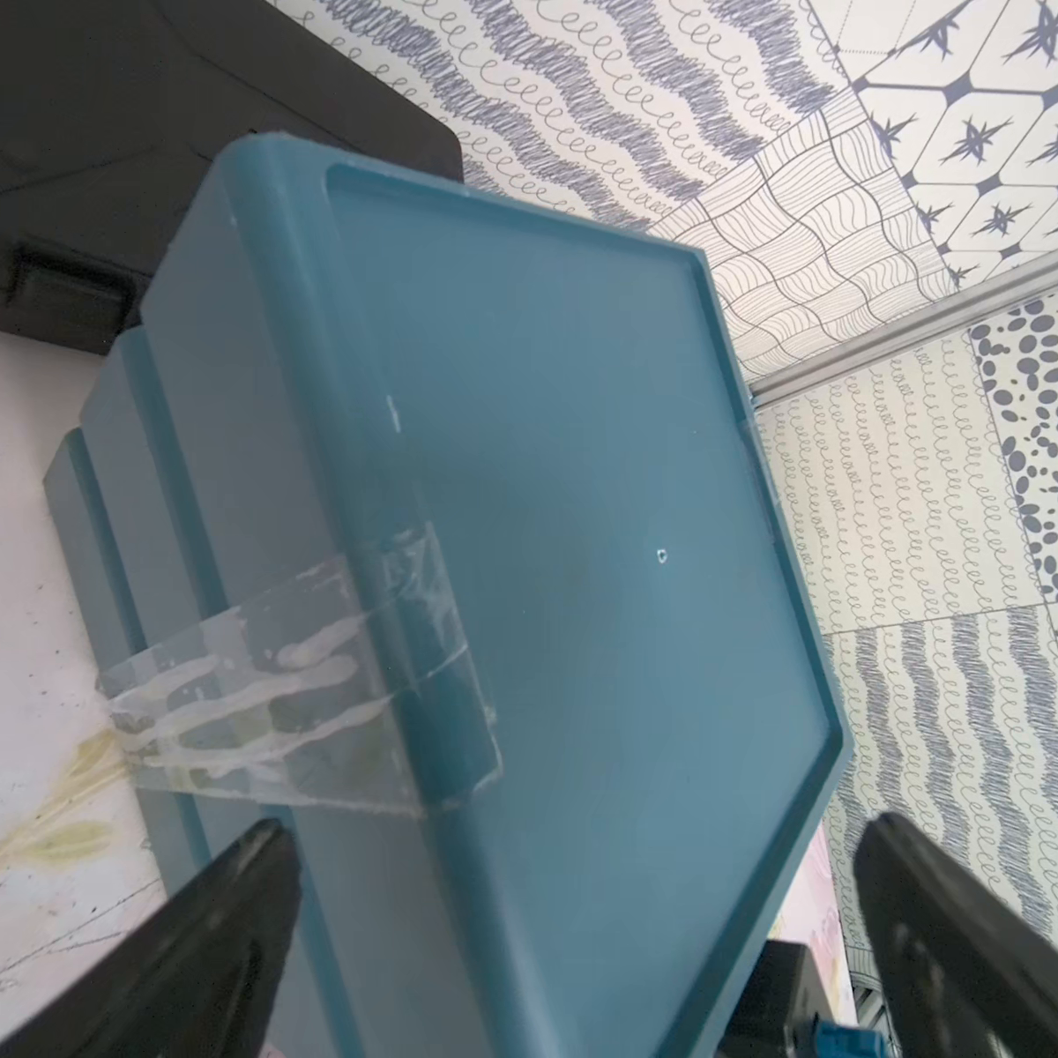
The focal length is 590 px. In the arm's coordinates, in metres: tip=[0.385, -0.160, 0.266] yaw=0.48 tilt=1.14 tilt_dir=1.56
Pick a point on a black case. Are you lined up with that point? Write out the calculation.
Black case: at (100, 97)
Where the gripper would land, going straight down: (482, 848)
Offset right in the picture ≈ -0.111 m
Offset up in the picture ≈ 0.253 m
Picture right, in the arm's axes = (cos(yaw), sin(yaw)) = (cos(0.48), sin(0.48)) = (0.887, 0.462)
Picture up, in the arm's axes = (-sin(yaw), cos(yaw)) = (-0.462, 0.887)
Move = offset right × picture right + offset up × picture up = -0.111 × (0.887, 0.462) + 0.253 × (-0.462, 0.887) = (-0.215, 0.173) m
Target = tip + move = (0.385, -0.160) + (-0.215, 0.173) = (0.170, 0.013) m
Length of the move = √((-0.215)² + 0.173²) = 0.276 m
Lined up (within 0.02 m)? 0.276 ≥ 0.02, so no
